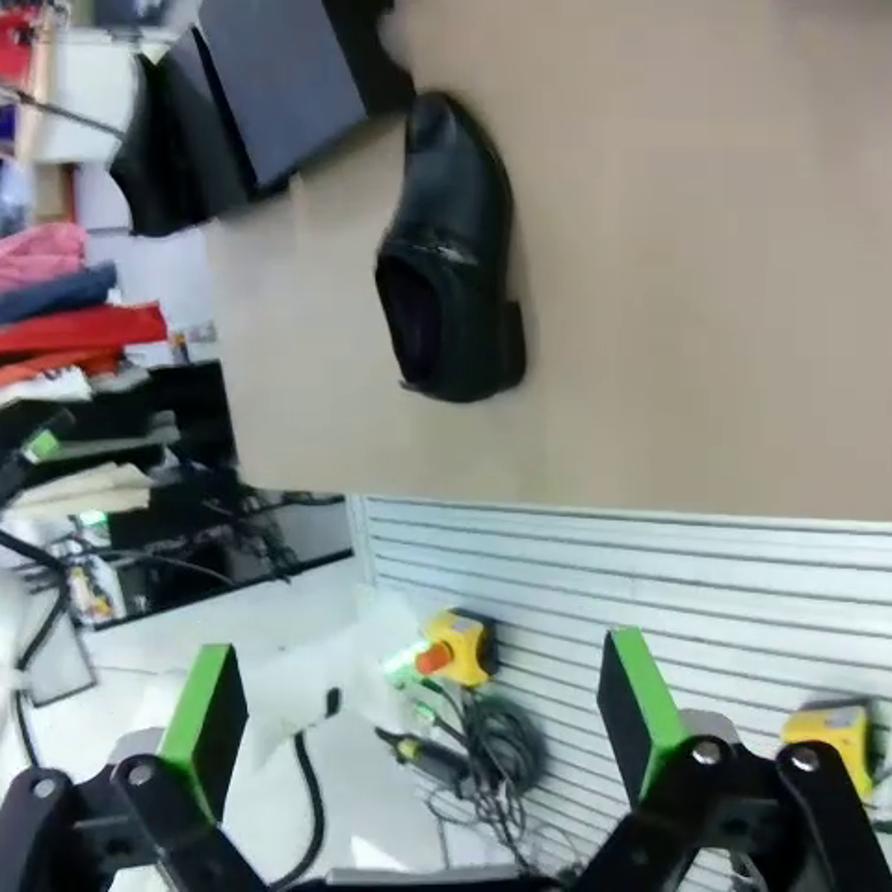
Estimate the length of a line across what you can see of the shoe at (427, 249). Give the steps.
Real span ≈ 10.3 cm
Edge pixels: (377, 254), (509, 242)
Span in the image = sqrt((509 - 377)^2 + (254 - 242)^2) = 133 px
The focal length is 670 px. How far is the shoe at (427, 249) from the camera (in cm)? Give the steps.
Depth = focal length * real span / span in the image = 670 * 10.3 / 133 = 51.9 cm
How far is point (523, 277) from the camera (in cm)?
52.3
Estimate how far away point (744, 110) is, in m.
0.345
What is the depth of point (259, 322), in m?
0.890
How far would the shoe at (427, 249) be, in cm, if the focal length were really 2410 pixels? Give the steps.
Depth = focal length * real span / span in the image = 2410 * 10.3 / 133 = 186.6 cm
